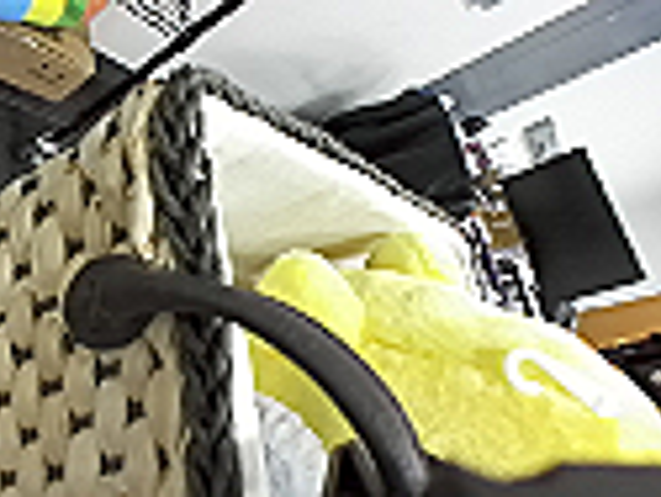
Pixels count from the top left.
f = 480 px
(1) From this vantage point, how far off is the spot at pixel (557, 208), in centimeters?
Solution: The camera is 210.4 cm from the spot at pixel (557, 208).
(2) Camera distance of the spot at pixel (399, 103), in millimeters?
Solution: Maybe 1725 mm.
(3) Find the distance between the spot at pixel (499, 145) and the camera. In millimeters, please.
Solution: 2727 mm from the camera.
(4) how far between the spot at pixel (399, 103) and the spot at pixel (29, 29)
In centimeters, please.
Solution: About 117.6 cm, straight-line.
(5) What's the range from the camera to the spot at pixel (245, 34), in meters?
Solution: I'd estimate 1.565 m.
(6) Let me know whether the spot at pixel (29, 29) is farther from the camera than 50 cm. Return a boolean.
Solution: true
